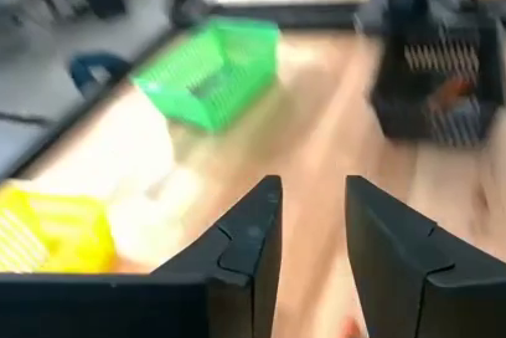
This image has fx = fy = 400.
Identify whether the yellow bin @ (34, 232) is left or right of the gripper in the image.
I'd say left.

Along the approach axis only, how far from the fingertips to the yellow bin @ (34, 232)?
Around 202 millimetres to go.

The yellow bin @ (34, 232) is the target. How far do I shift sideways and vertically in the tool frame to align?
You'd move 229 millimetres to the left and 153 millimetres down.

